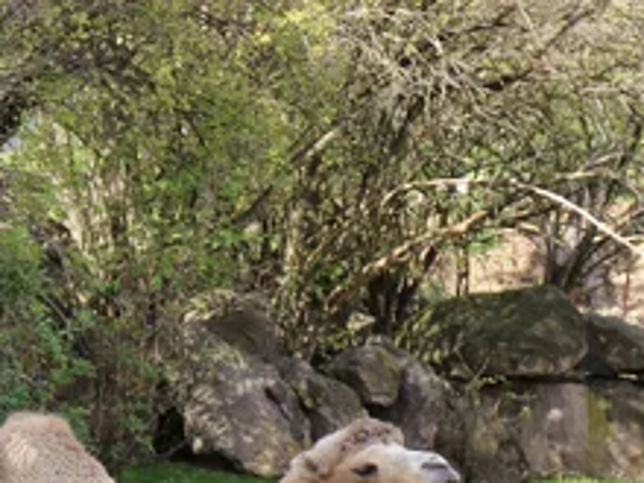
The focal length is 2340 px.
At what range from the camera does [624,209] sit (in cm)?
3025

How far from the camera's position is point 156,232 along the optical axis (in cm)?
1980

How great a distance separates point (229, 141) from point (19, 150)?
1897 millimetres

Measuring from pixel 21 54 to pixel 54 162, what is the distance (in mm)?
1954

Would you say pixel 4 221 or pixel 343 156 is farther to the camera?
pixel 343 156

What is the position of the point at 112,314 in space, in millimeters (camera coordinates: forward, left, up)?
(19898, 1783, -622)

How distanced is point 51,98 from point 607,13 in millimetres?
6235

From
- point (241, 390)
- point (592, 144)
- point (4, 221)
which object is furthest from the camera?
point (592, 144)

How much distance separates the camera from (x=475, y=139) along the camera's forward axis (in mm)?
24189

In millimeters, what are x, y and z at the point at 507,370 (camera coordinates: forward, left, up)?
(24754, -1940, -1354)

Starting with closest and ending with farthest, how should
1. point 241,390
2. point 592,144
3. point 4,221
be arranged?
1. point 4,221
2. point 241,390
3. point 592,144

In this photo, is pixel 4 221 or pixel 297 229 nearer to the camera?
pixel 4 221

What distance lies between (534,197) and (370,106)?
3.75 m

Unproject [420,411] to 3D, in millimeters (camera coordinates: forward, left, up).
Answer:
(23814, -990, -1721)

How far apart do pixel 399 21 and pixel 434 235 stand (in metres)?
3.56

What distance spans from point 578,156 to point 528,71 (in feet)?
12.9

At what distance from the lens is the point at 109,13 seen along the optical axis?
18470 millimetres

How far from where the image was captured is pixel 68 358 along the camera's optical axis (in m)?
17.1

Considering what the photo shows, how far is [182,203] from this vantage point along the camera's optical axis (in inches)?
793

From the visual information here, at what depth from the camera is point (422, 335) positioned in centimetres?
2516

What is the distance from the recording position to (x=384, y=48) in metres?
21.3

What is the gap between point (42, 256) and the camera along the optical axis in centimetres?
1782

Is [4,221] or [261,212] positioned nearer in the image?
[4,221]
